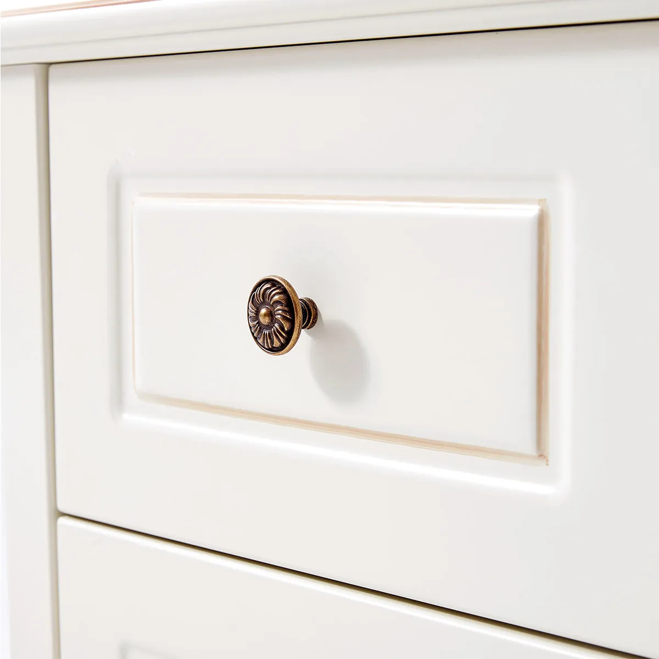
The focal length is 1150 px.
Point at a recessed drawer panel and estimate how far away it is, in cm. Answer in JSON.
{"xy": [372, 327], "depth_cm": 44.2}
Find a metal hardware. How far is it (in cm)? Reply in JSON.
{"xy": [278, 315], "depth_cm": 43.4}
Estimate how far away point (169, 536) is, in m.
0.501
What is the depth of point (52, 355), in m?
0.527
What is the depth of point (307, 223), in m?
0.449
